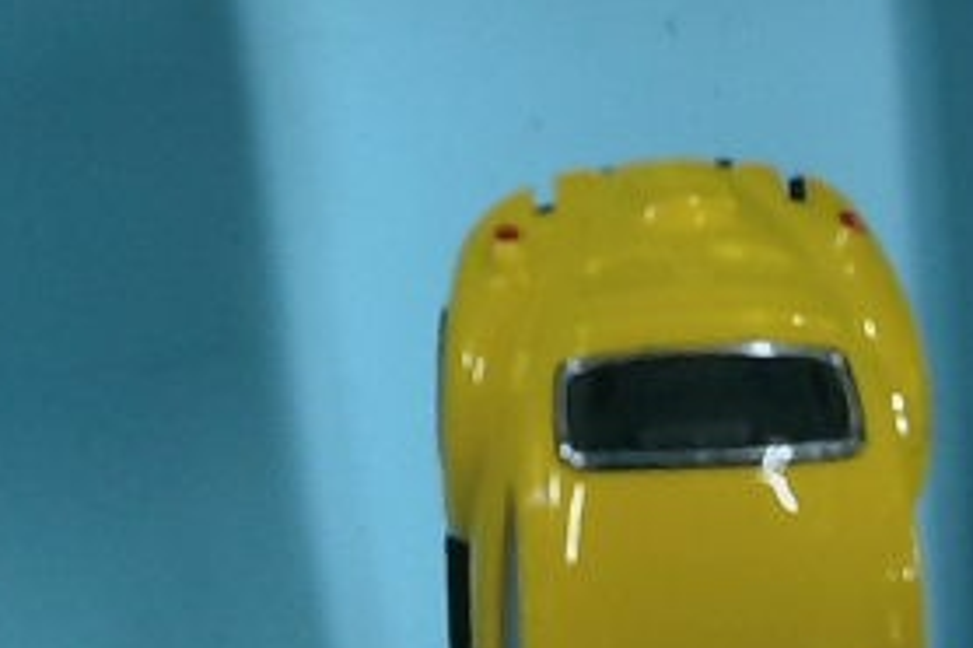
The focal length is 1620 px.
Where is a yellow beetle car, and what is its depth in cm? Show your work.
Position in the image: (687, 401)
Opposite edges: (470, 604), (919, 564)
Size in pixels = √((919 - 470)² + (604 - 564)²) = 451 px
Actual size ≈ 3.9 cm
Depth = focal length · actual size / size in pixels = 1620 · 3.9 / 451 = 14.0 cm
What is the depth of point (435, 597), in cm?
26.1
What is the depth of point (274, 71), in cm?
24.6
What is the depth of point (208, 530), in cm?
25.7
